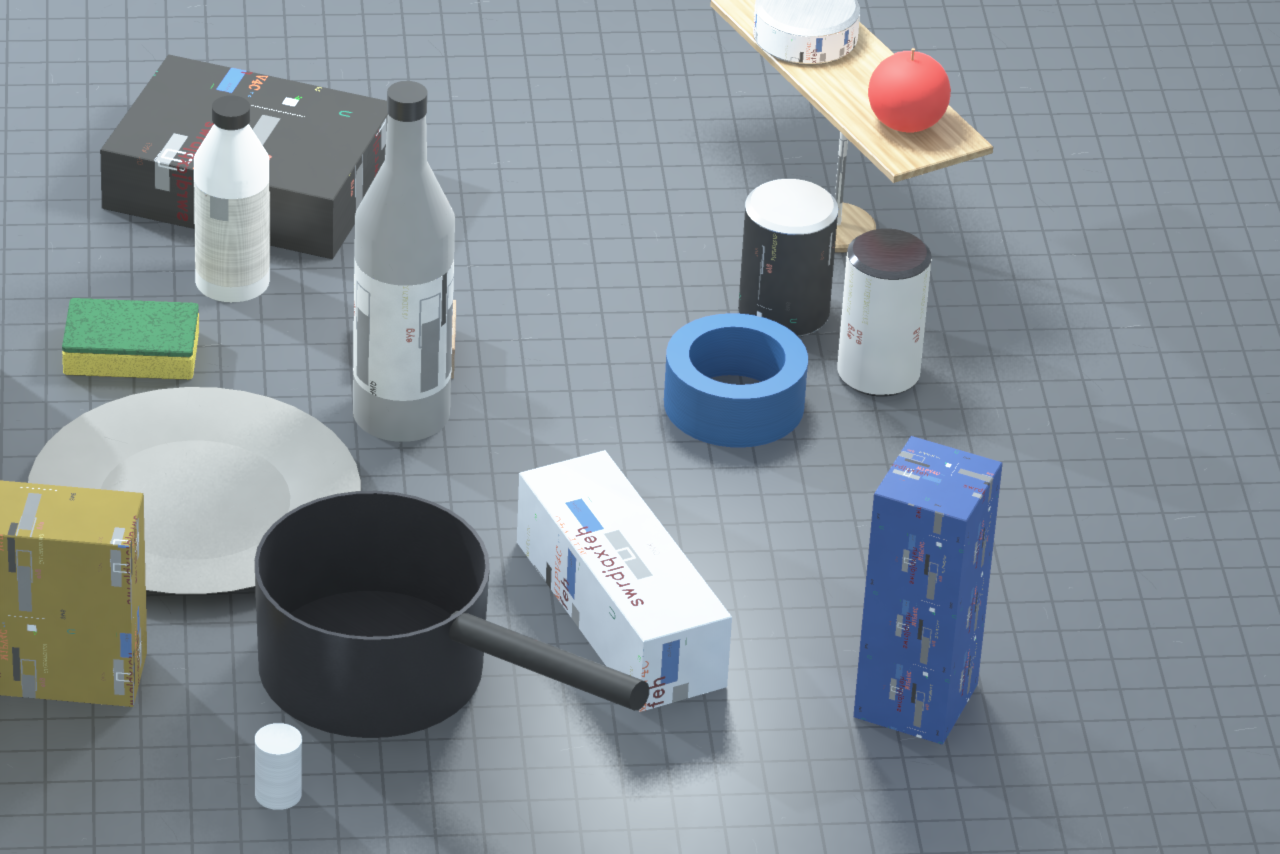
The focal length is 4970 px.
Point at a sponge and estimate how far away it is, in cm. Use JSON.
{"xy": [130, 338], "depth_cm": 390.5}
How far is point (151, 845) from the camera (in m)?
3.485
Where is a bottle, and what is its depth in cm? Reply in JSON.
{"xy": [403, 284], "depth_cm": 377.0}
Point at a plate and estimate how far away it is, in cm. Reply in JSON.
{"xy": [201, 475], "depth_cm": 381.1}
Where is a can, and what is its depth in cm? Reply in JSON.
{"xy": [807, 29], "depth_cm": 399.7}
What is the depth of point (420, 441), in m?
3.863
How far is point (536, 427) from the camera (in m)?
3.884
